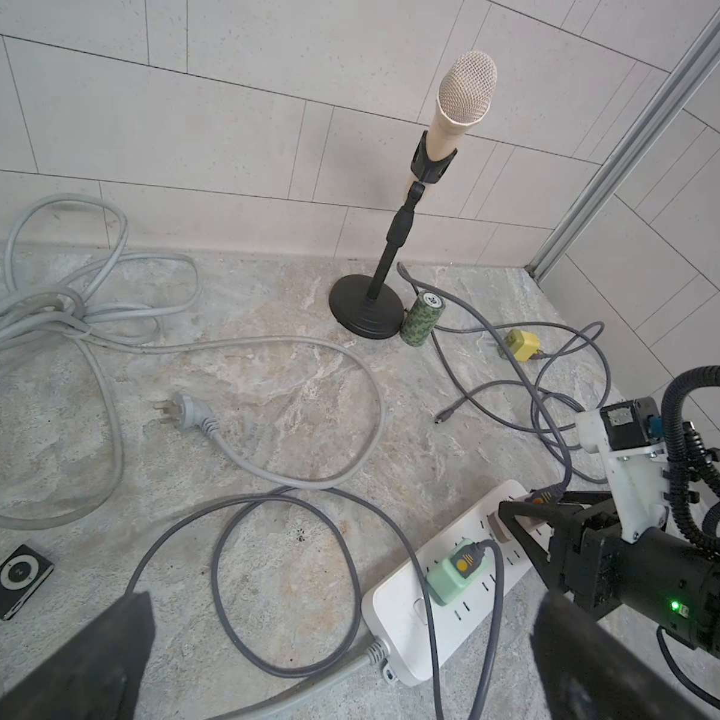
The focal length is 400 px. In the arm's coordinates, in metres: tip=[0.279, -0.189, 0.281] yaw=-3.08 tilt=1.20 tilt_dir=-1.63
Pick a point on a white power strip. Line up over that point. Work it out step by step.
White power strip: pixel (392, 603)
Where the gripper would land: (230, 702)
Offset right in the picture ≈ 0.117 m
Offset up in the picture ≈ 0.062 m
Picture right, in the arm's axes = (cos(yaw), sin(yaw)) = (cos(-3.08), sin(-3.08)) = (-0.998, -0.062)
Picture up, in the arm's axes = (-sin(yaw), cos(yaw)) = (0.062, -0.998)
Move = offset right × picture right + offset up × picture up = 0.117 × (-0.998, -0.062) + 0.062 × (0.062, -0.998) = (-0.113, -0.069) m
Goal = tip + move = (0.279, -0.189) + (-0.113, -0.069) = (0.166, -0.258) m
Distance to move = √((-0.113)² + (-0.069)²) = 0.132 m
Already lined up (within 0.02 m)? 0.132 ≥ 0.02, so no
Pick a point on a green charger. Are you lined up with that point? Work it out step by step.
Green charger: pixel (452, 576)
Where the gripper would land: (230, 702)
Offset right in the picture ≈ 0.150 m
Offset up in the picture ≈ 0.073 m
Picture right, in the arm's axes = (cos(yaw), sin(yaw)) = (cos(-3.08), sin(-3.08)) = (-0.998, -0.062)
Picture up, in the arm's axes = (-sin(yaw), cos(yaw)) = (0.062, -0.998)
Move = offset right × picture right + offset up × picture up = 0.150 × (-0.998, -0.062) + 0.073 × (0.062, -0.998) = (-0.145, -0.082) m
Goal = tip + move = (0.279, -0.189) + (-0.145, -0.082) = (0.134, -0.271) m
Distance to move = √((-0.145)² + (-0.082)²) = 0.167 m
Lined up (within 0.02 m)? 0.167 ≥ 0.02, so no
